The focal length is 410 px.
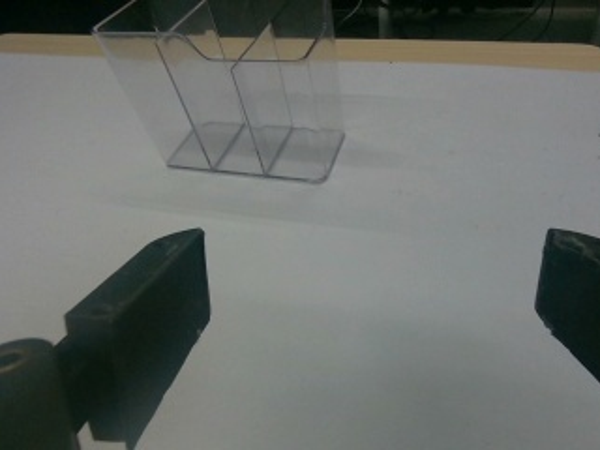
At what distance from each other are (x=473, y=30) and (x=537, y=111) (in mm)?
1577

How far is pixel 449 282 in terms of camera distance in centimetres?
20.5

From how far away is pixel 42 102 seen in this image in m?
0.42

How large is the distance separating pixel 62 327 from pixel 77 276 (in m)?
0.03

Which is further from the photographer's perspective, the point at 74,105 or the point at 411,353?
the point at 74,105

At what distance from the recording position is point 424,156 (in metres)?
0.27

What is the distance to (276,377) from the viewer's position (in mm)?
189

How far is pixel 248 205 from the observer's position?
269mm

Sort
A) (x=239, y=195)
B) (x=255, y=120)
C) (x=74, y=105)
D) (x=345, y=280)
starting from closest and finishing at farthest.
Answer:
(x=345, y=280), (x=255, y=120), (x=239, y=195), (x=74, y=105)

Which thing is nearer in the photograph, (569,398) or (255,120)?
(569,398)

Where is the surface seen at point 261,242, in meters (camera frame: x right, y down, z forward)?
(-0.022, 0.011, 0.246)

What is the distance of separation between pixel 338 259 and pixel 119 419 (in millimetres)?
168

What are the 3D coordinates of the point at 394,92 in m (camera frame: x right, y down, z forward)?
(0.078, -0.109, 0.328)

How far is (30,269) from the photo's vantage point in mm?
264

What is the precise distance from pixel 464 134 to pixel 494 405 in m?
0.19

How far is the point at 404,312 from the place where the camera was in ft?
0.65

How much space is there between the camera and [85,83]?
433 mm

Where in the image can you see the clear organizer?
[229, 92]
